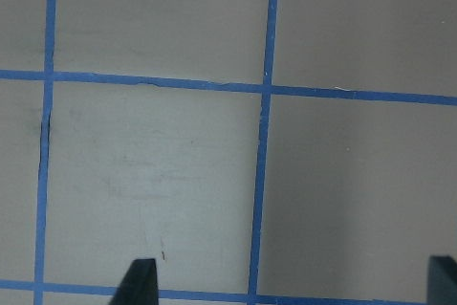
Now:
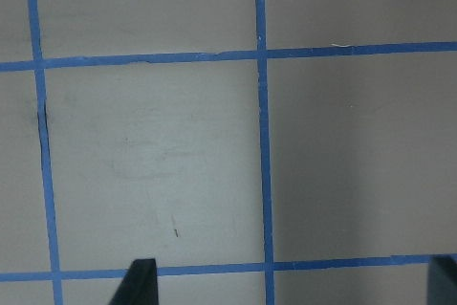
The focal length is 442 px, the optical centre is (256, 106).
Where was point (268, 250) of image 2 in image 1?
[252, 282]
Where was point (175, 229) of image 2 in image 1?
[162, 252]
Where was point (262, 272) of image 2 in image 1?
[244, 304]
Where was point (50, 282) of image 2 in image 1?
[31, 293]
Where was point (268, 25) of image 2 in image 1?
[275, 62]
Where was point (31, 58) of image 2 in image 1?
[41, 69]
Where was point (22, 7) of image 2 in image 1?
[40, 19]
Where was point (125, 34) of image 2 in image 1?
[137, 56]
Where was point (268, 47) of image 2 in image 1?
[273, 83]
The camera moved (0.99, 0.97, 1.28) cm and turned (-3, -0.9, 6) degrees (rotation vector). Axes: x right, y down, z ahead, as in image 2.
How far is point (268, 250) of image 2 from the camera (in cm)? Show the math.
In image 1: (252, 282)
Lens distortion: small
With the camera's turn undone = (252, 282) rotated by (3, 0.9, -6) degrees = (276, 255)
Disparity in x = 276 − 268 = 8 px, too small to triangulate
Estimated depth ≈ 50.0 cm
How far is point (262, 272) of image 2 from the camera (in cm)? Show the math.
In image 1: (244, 304)
Lens distortion: small
With the camera's turn undone = (244, 304) rotated by (3, 0.9, -6) degrees = (270, 277)
Disparity in x = 270 − 262 = 8 px, too small to triangulate
Estimated depth ≈ 50.2 cm
